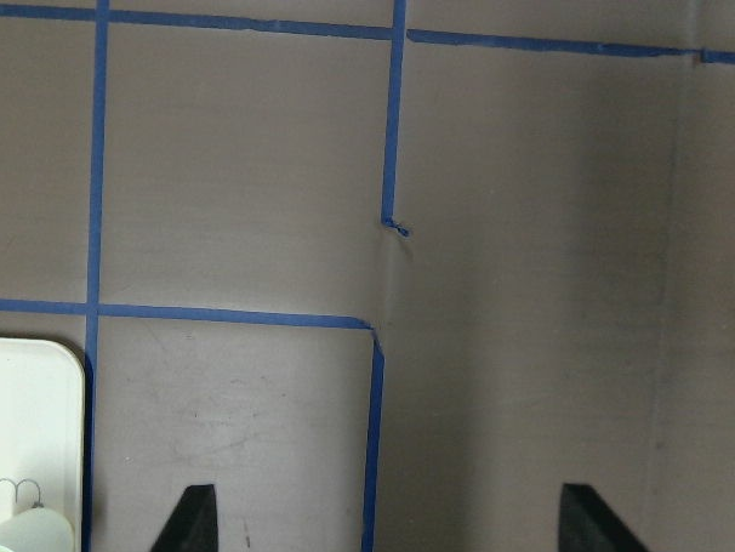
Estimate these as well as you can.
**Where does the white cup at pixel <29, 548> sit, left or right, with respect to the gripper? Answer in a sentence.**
For the white cup at pixel <29, 548>, it's left.

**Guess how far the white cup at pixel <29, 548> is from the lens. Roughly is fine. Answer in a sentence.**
The depth is 0.41 meters.

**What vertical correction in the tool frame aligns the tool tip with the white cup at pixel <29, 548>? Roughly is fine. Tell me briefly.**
Looks like 0.16 meters down.

